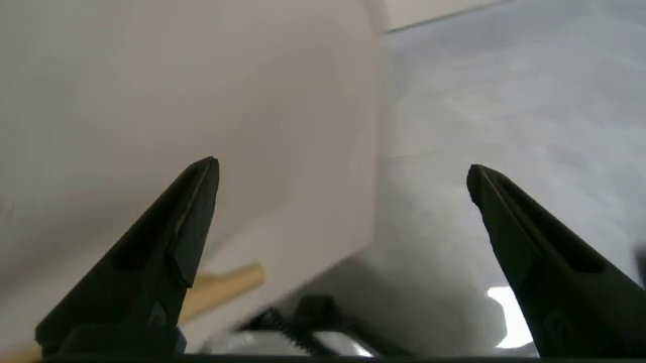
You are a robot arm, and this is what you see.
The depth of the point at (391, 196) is 70 cm.
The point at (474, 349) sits 64 cm from the camera.
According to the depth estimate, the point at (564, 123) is 60 cm from the camera.
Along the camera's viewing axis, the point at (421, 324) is 67 cm out.
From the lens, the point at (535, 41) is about 62 cm away.
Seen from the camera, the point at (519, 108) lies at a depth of 62 cm.
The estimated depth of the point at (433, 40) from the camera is 68 cm.
